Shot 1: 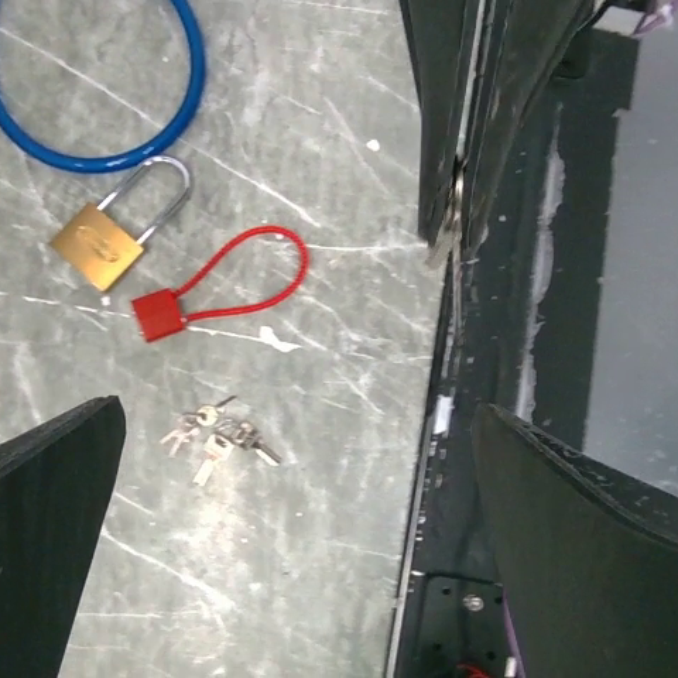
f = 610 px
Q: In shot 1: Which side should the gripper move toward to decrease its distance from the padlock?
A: Left
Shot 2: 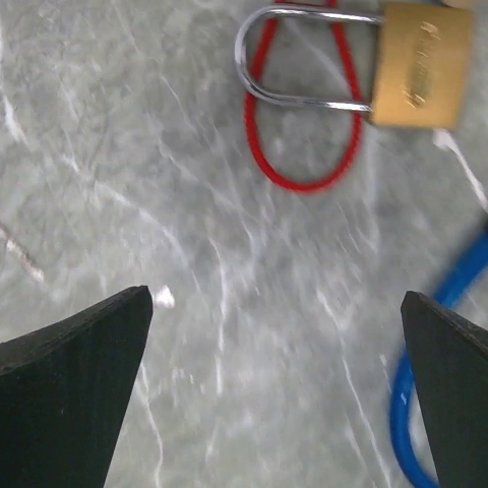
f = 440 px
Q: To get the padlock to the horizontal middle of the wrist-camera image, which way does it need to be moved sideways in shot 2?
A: Left
